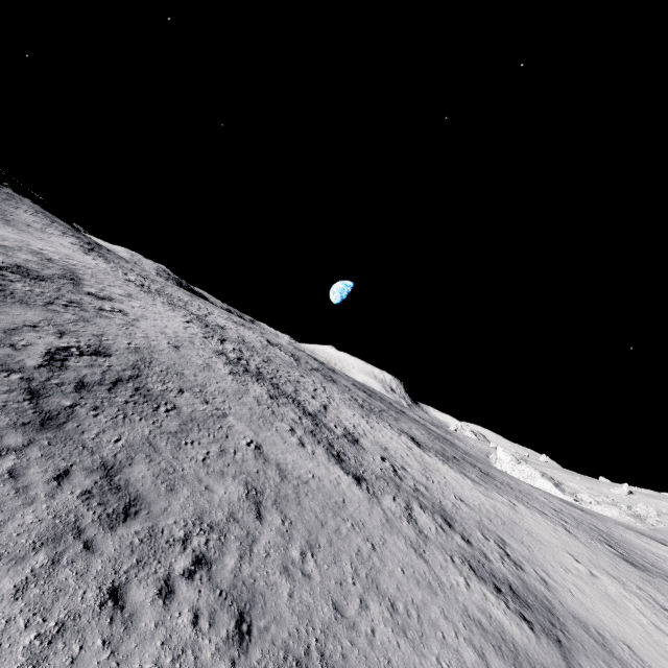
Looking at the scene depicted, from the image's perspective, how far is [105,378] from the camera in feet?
48.4

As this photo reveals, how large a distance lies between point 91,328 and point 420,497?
2207cm

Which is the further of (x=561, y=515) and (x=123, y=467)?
(x=561, y=515)

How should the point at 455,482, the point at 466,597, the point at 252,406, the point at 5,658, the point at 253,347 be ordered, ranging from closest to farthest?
the point at 5,658, the point at 466,597, the point at 252,406, the point at 455,482, the point at 253,347

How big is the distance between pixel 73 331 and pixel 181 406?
751 centimetres

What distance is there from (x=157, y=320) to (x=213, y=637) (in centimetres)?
2715

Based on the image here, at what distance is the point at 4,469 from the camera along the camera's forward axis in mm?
8156

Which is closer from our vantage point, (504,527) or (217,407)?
(217,407)

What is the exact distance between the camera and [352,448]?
23.5 metres

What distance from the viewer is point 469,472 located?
1404 inches

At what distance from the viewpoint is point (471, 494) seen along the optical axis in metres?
27.0

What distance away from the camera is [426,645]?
985 cm

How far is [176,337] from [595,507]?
228 ft

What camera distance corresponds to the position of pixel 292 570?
32.7ft

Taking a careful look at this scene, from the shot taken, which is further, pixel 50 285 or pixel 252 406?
pixel 50 285

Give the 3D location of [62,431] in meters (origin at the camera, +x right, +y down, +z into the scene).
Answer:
(-8.40, 3.02, 10.32)

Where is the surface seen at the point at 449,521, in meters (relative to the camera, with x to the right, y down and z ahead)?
(6.66, 10.82, 19.30)

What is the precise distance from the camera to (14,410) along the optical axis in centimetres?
1007

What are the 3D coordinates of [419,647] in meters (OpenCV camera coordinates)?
(2.46, 9.06, 9.65)

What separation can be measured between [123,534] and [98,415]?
5.41 meters

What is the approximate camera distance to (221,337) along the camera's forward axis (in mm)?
38750

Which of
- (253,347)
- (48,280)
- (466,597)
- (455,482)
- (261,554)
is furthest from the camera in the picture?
(253,347)

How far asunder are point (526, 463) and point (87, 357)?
7566 centimetres
